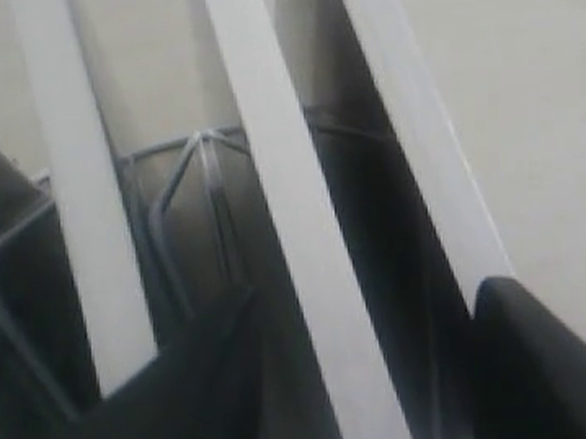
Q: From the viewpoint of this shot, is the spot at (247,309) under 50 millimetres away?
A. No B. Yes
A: A
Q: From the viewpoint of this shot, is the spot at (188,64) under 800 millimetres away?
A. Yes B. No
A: A
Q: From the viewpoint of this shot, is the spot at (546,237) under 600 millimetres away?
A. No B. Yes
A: B
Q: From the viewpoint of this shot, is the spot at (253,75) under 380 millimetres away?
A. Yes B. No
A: A
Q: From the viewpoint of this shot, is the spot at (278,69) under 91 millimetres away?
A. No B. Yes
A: A
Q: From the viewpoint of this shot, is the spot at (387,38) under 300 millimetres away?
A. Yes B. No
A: A
